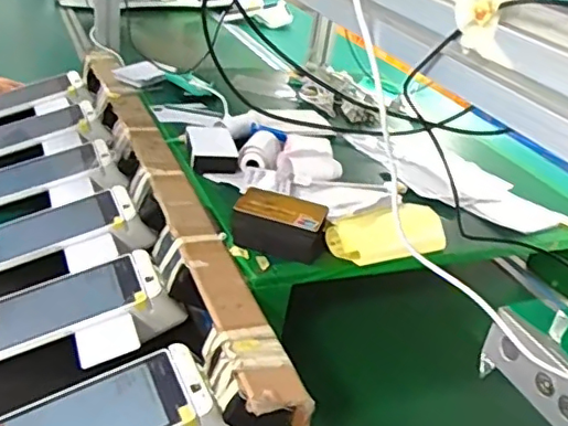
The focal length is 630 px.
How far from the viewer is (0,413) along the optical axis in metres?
0.510

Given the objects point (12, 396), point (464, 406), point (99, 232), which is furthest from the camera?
point (464, 406)

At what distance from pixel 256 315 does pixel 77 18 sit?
1458mm

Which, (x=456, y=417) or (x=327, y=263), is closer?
(x=327, y=263)

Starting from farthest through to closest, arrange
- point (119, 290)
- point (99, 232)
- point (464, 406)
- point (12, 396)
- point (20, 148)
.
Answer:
point (20, 148)
point (464, 406)
point (99, 232)
point (119, 290)
point (12, 396)

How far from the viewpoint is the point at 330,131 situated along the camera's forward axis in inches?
36.74

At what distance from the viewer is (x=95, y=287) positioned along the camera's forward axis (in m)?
0.630

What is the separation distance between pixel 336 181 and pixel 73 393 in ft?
1.308

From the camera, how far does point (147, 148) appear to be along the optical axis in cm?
80.0

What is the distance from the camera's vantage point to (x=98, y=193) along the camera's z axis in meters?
0.780

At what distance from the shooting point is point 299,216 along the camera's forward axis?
0.614 metres

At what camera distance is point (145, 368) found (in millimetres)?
534

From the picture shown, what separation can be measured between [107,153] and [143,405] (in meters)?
0.437

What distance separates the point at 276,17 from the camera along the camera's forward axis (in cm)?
181.9

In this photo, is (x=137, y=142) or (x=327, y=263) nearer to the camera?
(x=327, y=263)

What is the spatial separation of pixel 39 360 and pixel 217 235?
0.689 ft

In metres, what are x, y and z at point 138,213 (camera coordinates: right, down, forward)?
(-0.171, 0.001, 0.733)

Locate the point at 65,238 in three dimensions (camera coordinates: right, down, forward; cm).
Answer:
(-25.0, 3.0, 70.8)

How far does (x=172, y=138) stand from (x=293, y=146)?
6.55 inches

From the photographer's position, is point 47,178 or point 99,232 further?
point 47,178

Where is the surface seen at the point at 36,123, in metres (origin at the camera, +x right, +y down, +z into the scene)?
(-0.378, -0.138, 0.944)

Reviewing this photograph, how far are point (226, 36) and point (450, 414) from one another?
1.225m

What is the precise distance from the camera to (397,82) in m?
1.033
